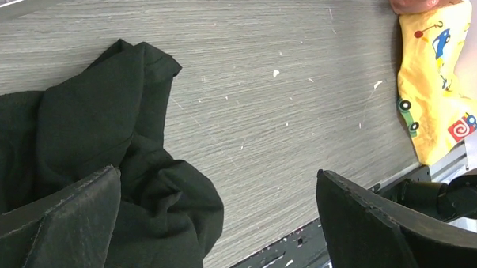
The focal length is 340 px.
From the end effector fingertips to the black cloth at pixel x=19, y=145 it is 12.9 cm.
